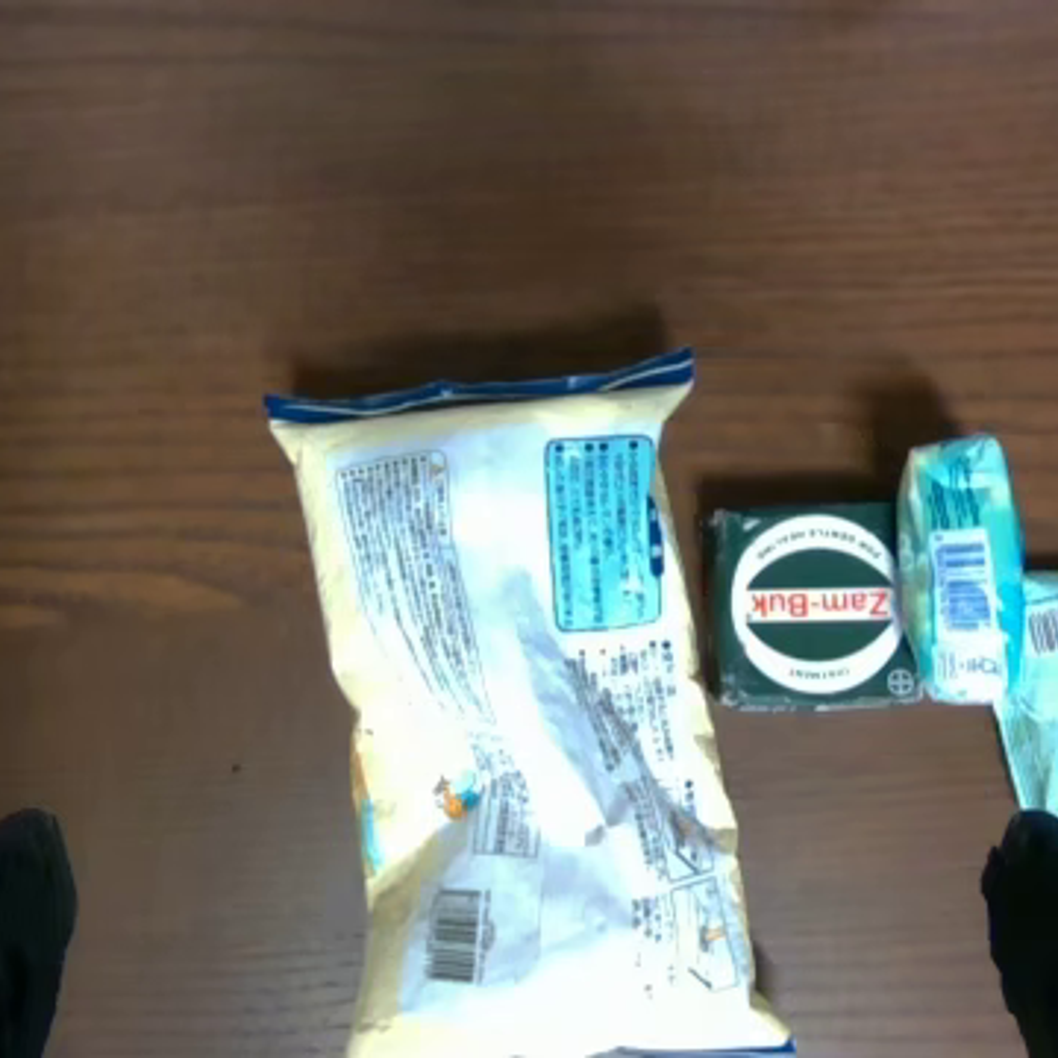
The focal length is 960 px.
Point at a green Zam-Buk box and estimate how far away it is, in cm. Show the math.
Pixel: (803, 598)
Edges: (804, 509), (819, 708)
Apparent size = √((819 − 804)² + (708 − 509)²) = 200 px
True size ≈ 6.2 cm
Depth = focal length × true size ÷ apparent size = 960 × 6.2 ÷ 200 = 29.8 cm
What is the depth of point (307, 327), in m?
0.334
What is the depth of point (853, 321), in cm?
33.3
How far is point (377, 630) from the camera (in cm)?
28.9
